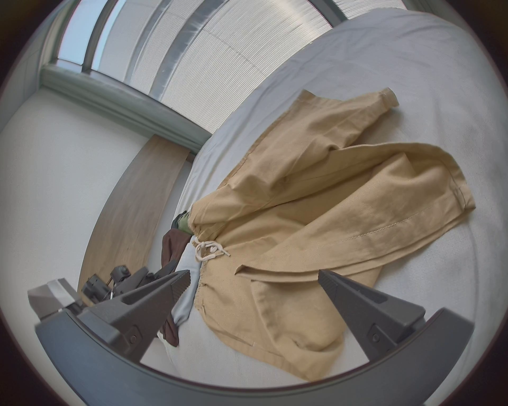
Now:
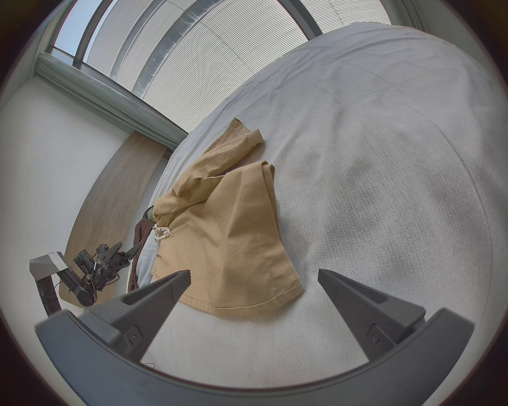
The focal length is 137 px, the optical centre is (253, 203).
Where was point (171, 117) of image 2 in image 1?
[193, 117]
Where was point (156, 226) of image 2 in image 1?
[197, 240]
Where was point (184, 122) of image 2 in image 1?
[206, 122]
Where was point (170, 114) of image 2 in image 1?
[191, 114]
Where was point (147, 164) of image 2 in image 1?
[170, 167]
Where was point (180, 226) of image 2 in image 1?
[248, 241]
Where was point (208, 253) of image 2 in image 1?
hidden
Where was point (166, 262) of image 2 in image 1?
[226, 297]
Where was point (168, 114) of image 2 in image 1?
[189, 114]
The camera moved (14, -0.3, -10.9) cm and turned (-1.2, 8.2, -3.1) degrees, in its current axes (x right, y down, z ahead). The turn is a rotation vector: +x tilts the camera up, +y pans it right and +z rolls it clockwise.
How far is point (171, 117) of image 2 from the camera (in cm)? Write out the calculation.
Same point in image 1: (193, 117)
Lens distortion: too large to triangulate
Estimated depth ~ 104.3 cm
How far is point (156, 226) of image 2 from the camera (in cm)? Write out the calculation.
Same point in image 1: (197, 240)
Lens distortion: too large to triangulate
Estimated depth ~ 38.3 cm
